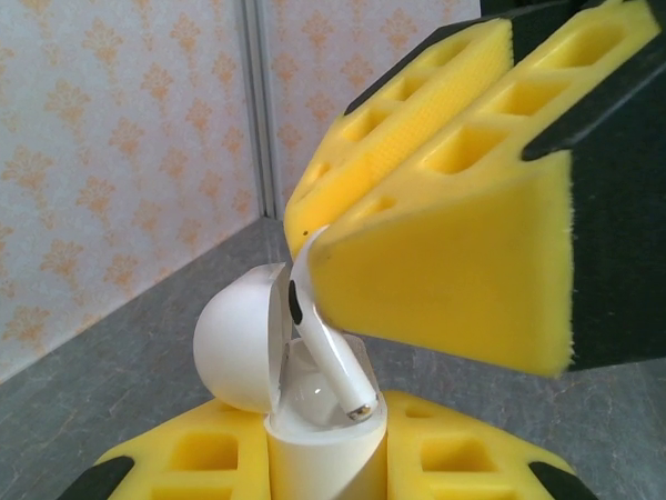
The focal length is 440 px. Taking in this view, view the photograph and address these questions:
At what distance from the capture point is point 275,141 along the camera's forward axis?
850mm

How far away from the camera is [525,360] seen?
0.063 m

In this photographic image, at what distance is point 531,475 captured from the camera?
62 mm

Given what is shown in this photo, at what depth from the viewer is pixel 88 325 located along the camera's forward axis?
62.5 centimetres

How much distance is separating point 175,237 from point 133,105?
224mm

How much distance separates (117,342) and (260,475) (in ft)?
1.920

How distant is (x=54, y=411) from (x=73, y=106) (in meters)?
0.368

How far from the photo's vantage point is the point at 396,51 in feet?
2.171

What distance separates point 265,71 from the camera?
0.779m

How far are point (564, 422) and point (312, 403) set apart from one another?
47.1 cm

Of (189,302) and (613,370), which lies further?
(189,302)

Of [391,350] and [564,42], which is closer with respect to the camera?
[564,42]

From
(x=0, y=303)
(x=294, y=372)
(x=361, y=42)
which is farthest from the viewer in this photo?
(x=361, y=42)

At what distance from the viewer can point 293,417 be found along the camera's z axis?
7.6 cm

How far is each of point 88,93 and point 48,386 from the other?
0.366 m

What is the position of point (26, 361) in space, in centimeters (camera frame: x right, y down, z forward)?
(-39.9, 14.5, 55.3)

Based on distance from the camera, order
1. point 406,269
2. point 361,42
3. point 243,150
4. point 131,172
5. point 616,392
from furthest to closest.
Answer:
1. point 243,150
2. point 361,42
3. point 131,172
4. point 616,392
5. point 406,269

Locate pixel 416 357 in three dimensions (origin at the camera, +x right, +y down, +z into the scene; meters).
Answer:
(0.103, 0.131, 0.538)

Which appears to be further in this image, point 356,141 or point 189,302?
point 189,302

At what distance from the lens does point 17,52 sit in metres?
0.474

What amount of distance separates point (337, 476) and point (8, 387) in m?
0.597

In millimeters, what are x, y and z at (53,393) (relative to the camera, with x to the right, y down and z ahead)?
(-325, 167, 497)

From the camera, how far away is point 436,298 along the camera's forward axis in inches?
2.49
